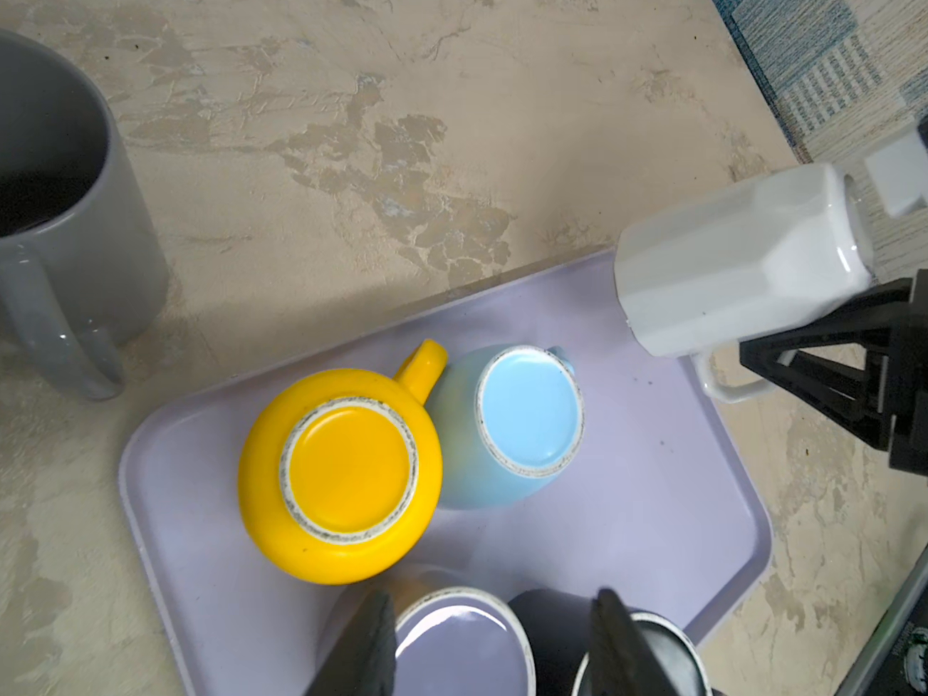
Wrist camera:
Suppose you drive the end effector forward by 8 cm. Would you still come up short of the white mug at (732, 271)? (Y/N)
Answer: Y.
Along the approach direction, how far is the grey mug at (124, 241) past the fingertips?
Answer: 13.3 cm.
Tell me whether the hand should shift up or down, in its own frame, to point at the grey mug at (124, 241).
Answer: Up.
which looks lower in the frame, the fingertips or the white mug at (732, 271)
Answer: The fingertips.
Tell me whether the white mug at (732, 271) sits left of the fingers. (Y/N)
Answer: N.
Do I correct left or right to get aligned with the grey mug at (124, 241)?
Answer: Left.
